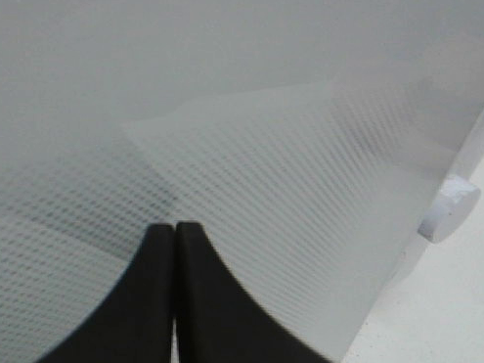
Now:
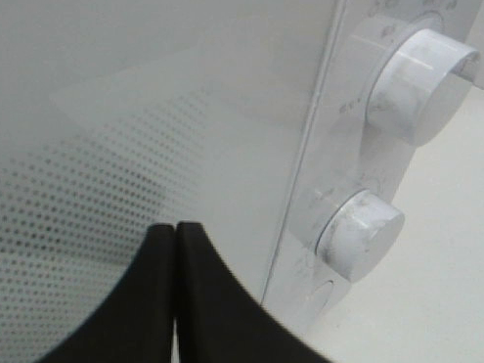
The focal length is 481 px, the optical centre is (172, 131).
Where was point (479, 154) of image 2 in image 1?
out of view
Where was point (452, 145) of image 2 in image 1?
out of view
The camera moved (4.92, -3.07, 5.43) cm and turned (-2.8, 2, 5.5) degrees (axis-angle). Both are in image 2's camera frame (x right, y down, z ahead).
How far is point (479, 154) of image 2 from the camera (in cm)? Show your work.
In image 1: out of view, so can't triangulate
Depth ≈ 42.6 cm
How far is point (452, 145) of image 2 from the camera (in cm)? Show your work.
In image 1: out of view, so can't triangulate
Depth ≈ 43.5 cm
